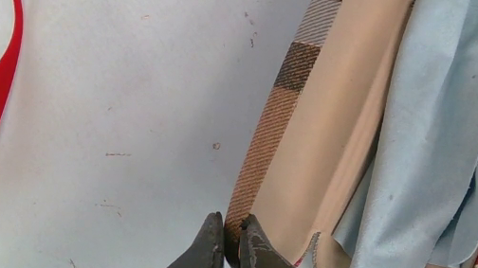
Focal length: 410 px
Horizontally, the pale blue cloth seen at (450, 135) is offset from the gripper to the right.
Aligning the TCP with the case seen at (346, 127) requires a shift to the right.
